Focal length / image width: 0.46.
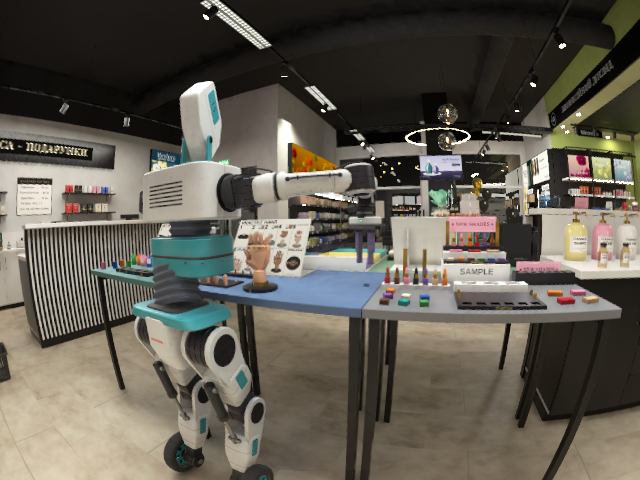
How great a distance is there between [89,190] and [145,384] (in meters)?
4.481

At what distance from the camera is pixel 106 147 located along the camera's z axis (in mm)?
4614

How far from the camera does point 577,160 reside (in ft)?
14.940

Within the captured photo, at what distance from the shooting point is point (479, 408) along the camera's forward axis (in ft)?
4.479

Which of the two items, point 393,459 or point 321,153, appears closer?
point 393,459

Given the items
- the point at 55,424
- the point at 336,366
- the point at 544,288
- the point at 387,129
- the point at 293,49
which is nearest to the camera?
the point at 544,288

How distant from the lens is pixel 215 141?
0.992 m

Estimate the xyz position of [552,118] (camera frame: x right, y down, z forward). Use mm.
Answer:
(5209, -2722, 4742)

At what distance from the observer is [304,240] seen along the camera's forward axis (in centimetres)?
139.0

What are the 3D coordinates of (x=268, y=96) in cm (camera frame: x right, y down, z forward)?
(-111.3, -310.0, 577.5)

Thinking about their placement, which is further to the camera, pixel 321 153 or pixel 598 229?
pixel 321 153

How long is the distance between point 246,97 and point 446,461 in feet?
22.718

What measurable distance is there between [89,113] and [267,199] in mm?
6011

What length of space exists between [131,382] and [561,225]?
311.5cm

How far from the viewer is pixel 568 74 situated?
3.565m

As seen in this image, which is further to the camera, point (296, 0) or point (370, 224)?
point (296, 0)

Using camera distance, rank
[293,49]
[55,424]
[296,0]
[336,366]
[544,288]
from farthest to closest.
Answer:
[293,49] → [296,0] → [336,366] → [55,424] → [544,288]

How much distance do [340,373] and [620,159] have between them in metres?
7.633

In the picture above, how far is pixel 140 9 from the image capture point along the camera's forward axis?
2.583m

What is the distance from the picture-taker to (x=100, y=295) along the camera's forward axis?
1.472m

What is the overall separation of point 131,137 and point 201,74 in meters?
2.351

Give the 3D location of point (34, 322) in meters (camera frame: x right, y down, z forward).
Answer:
(-2.795, 0.808, 1.826)

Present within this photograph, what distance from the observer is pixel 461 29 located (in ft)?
9.279
